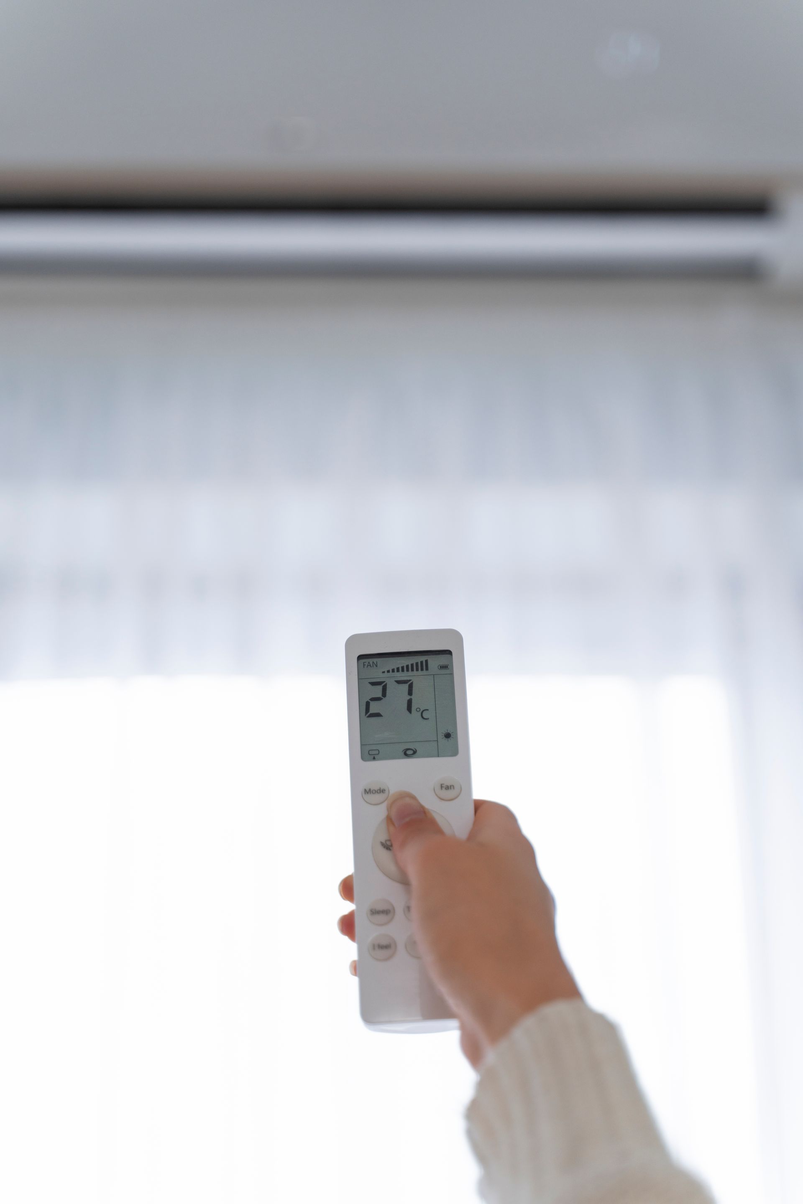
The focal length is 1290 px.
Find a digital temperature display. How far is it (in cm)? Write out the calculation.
Location: (407, 706)
Opposite edges: (406, 756), (407, 653)
Span in the image = sqrt((407 - 406)^2 + (756 - 653)^2) = 103 px
True span ≈ 4.1 cm
Distance from the camera = focal length * true span / span in the image = 1290 * 4.1 / 103 = 51.3 cm
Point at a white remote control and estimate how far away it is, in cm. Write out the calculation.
Location: (382, 766)
Opposite edges: (392, 1029), (411, 632)
Span in the image = sqrt((411 - 392)^2 + (1029 - 632)^2) = 397 px
True span ≈ 15.3 cm
Distance from the camera = focal length * true span / span in the image = 1290 * 15.3 / 397 = 49.7 cm
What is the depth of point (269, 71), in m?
0.608
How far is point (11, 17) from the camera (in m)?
0.580
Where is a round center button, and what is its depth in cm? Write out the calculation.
Location: (388, 849)
Opposite edges: (376, 862), (443, 817)
Span in the image = sqrt((443 - 376)^2 + (862 - 817)^2) = 81 px
True span ≈ 3.0 cm
Distance from the camera = focal length * true span / span in the image = 1290 * 3.0 / 81 = 47.8 cm
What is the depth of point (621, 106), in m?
0.624
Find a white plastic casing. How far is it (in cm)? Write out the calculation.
Location: (403, 970)
Opposite edges: (396, 1032), (411, 631)
Span in the image = sqrt((411 - 396)^2 + (1032 - 631)^2) = 401 px
True span ≈ 14.9 cm
Distance from the camera = focal length * true span / span in the image = 1290 * 14.9 / 401 = 47.9 cm
